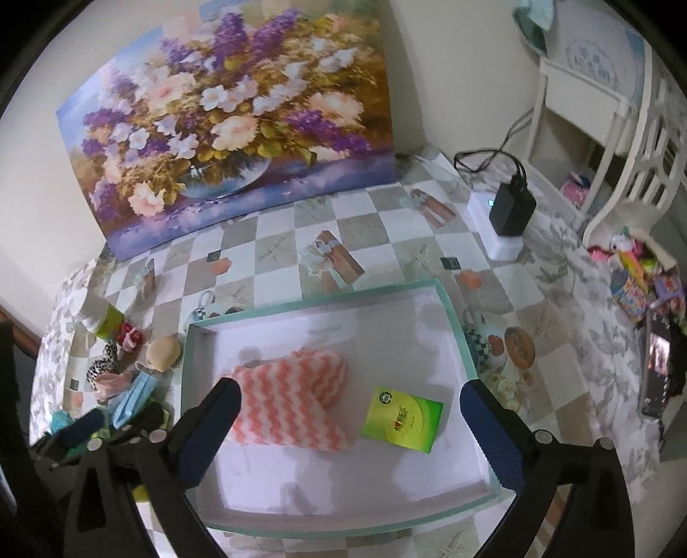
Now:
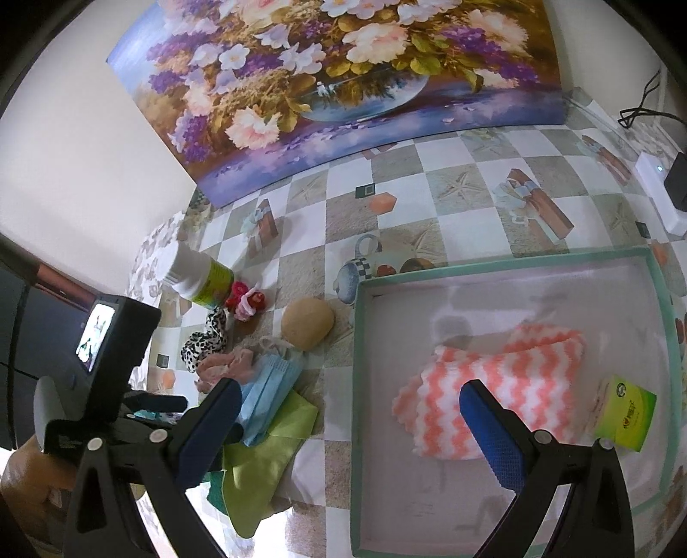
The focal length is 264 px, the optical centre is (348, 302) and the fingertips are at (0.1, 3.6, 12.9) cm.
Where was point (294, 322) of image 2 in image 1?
[155, 352]
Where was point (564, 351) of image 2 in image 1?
[298, 363]
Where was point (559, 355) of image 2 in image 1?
[292, 366]
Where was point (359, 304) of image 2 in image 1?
[189, 339]
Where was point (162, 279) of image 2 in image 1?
[75, 316]
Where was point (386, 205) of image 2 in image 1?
[224, 267]
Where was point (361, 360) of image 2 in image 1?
[188, 378]
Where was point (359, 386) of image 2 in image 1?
[185, 393]
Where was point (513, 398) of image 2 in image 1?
[263, 397]
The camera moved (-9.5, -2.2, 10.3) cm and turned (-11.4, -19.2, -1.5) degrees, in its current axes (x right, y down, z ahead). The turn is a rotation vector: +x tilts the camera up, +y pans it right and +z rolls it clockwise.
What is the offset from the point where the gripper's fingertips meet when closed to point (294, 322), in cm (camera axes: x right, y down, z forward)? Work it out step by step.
In image 1: (155, 352)
Lens distortion: too large to triangulate
Estimated depth: about 24.0 cm
Right of the camera = (x - centre x) * depth / focal length = (294 - 348) * 24.0 / 264 = -4.9 cm
Down from the camera = (y - centre y) * depth / focal length = (322 - 302) * 24.0 / 264 = 1.8 cm
From the fingertips = (right, down, depth) - fingertips = (-4.9, 1.8, 24.0) - (0.1, 3.6, 12.9) = (-5.0, -1.8, 11.1) cm
Between the fingers? no
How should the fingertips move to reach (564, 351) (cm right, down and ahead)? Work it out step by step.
In image 1: (298, 363)
Lens distortion: too large to triangulate
Estimated depth: about 11.3 cm
Right of the camera: about 12.6 cm
Down from the camera: about 2.9 cm
From the fingertips = (right, down, depth) - fingertips = (12.6, 2.9, 11.3) - (0.1, 3.6, 12.9) = (12.5, -0.7, -1.6) cm
Between the fingers? no
